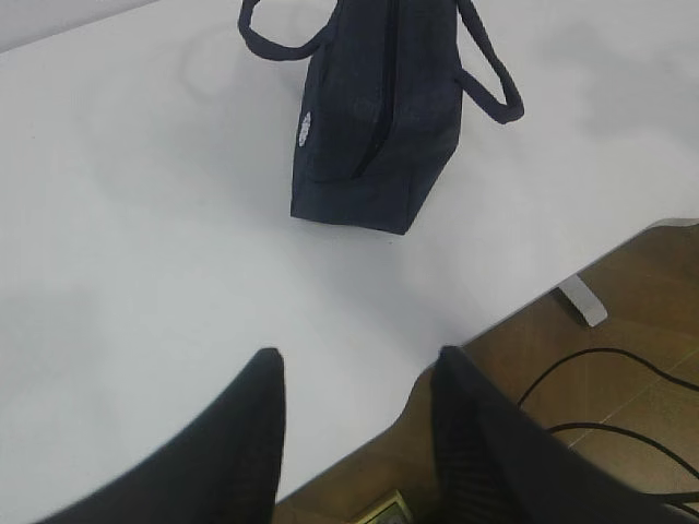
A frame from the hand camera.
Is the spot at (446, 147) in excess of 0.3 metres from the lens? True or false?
True
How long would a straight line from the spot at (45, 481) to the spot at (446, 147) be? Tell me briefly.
0.421 metres or so.
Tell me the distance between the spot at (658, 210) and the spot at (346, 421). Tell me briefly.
About 0.425 metres apart.
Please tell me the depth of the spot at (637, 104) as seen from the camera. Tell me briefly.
I'd estimate 0.684 metres.
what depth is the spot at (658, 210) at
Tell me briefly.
0.612 metres or so.
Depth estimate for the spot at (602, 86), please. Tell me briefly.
Approximately 0.692 metres.
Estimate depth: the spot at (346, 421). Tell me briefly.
Maybe 0.466 metres.
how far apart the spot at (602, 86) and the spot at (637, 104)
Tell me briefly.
Straight line: 0.048 metres.
